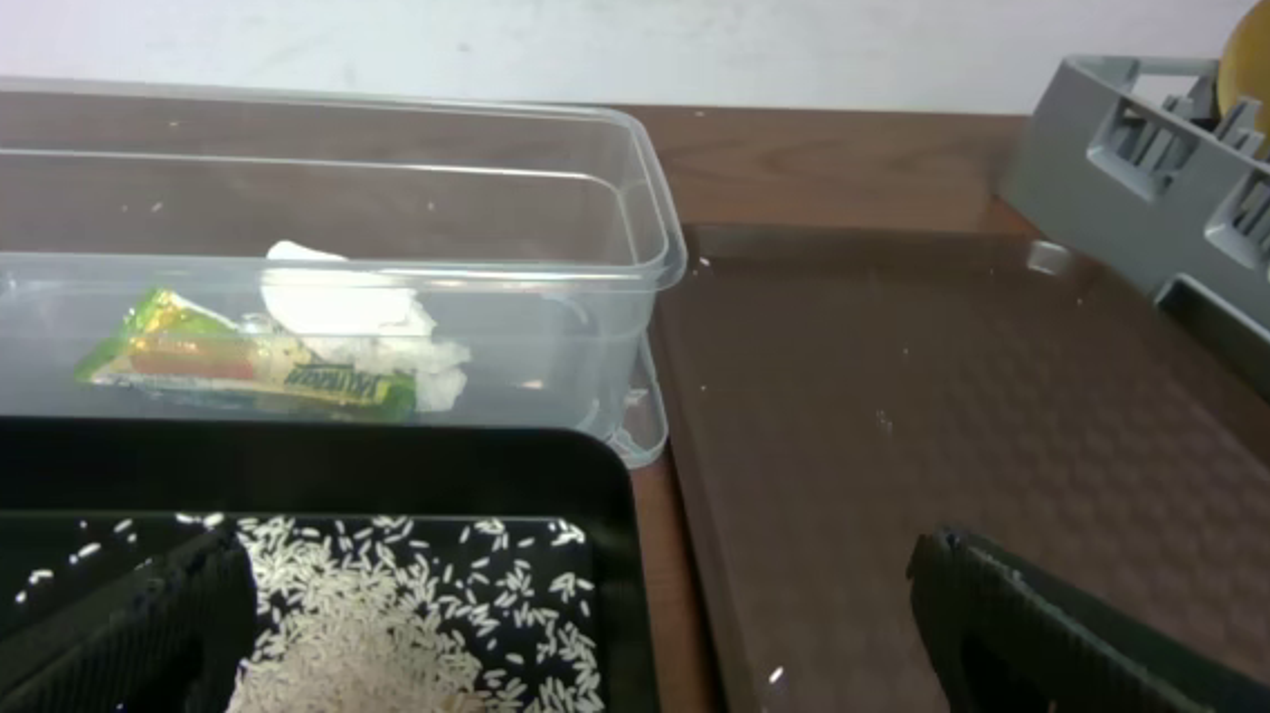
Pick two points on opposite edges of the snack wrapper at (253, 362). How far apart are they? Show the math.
Physical span ~ 10.1 cm
Edges: (116, 334), (414, 395)
Span in pixels = sqrt((414 - 116)**2 + (395 - 334)**2) = 304 px
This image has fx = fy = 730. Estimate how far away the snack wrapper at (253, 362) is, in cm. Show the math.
Distance from the camera = focal length * physical span / span in pixels = 730 * 10.1 / 304 = 24.3 cm
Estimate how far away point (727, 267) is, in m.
0.421
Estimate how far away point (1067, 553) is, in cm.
28.3
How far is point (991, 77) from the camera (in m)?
0.632
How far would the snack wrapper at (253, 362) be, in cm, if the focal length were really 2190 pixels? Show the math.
Distance from the camera = focal length * physical span / span in pixels = 2190 * 10.1 / 304 = 72.8 cm
